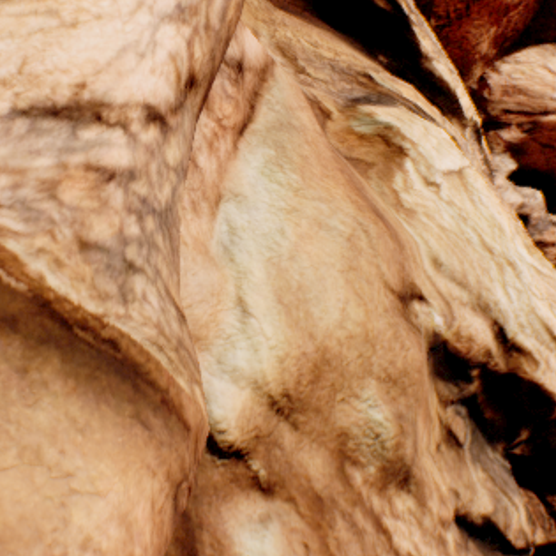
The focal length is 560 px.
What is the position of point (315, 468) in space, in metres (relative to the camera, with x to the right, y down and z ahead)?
(0.30, 1.78, 6.12)

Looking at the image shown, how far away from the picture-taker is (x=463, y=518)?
905cm

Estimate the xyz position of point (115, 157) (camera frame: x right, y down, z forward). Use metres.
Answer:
(-1.22, -0.90, 4.02)

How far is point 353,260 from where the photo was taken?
6.07 meters

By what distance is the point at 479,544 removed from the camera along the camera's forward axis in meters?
9.12

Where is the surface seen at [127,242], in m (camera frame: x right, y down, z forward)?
(-1.11, -0.27, 4.07)

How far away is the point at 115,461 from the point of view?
361 cm

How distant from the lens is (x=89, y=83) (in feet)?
13.3

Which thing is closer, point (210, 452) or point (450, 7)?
point (210, 452)

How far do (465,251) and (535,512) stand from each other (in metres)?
5.78

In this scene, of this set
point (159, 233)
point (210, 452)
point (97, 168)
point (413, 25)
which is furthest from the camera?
point (413, 25)

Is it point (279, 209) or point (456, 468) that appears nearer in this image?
point (279, 209)

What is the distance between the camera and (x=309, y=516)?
589cm

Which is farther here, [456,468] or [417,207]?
[456,468]

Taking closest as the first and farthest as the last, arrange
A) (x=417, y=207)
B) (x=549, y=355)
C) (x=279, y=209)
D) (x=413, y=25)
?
(x=279, y=209), (x=417, y=207), (x=549, y=355), (x=413, y=25)

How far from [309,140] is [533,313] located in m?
3.85

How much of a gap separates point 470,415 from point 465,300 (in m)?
2.10

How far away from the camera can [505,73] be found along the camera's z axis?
14.5 metres

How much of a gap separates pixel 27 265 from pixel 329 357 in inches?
123

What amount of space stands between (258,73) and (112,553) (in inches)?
196

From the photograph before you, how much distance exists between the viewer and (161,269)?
14.1ft

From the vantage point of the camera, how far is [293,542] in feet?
18.9

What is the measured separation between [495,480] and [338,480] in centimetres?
397
